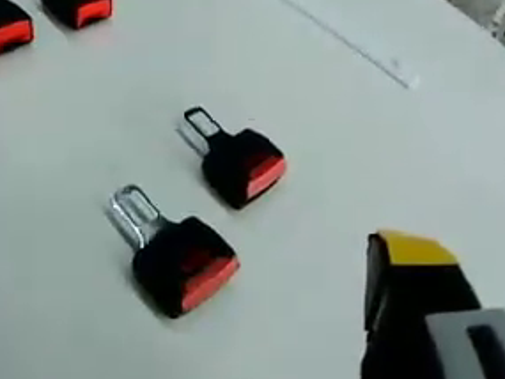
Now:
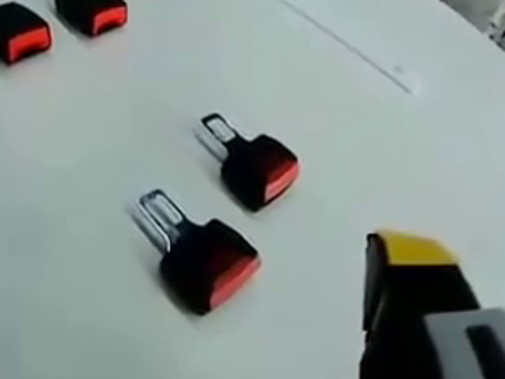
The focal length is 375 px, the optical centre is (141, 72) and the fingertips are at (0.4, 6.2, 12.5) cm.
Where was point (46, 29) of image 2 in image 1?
[29, 21]
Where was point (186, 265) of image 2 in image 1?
[159, 265]
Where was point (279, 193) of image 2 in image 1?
[262, 190]
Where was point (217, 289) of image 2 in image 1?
[190, 291]
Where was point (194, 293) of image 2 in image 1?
[166, 294]
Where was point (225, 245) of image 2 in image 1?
[202, 244]
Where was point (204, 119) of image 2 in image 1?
[187, 113]
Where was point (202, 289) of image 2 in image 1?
[175, 291]
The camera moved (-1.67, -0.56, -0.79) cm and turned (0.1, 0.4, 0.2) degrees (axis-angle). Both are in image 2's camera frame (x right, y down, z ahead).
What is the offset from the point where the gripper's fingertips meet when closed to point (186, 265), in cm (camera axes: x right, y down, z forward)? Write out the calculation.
Same point in image 1: (159, 265)
Lens distortion: too large to triangulate
Estimated depth ≈ 19.4 cm
Right of the camera ≈ 2.6 cm
Down from the camera ≈ 11.1 cm
Offset = (right, down, depth) − fingertips = (2.6, 11.1, 19.4) − (0.4, 6.2, 12.5) = (2.2, 4.9, 6.9) cm
Is that point where the fingertips would close? no
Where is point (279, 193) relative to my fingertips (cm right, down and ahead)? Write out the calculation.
Same point in image 1: (262, 190)
Lens distortion: too large to triangulate
Estimated depth ≈ 25.2 cm
Right of the camera ≈ 10.1 cm
Down from the camera ≈ 8.9 cm
Offset = (right, down, depth) − fingertips = (10.1, 8.9, 25.2) − (0.4, 6.2, 12.5) = (9.7, 2.7, 12.7) cm
Is that point where the fingertips would close? no
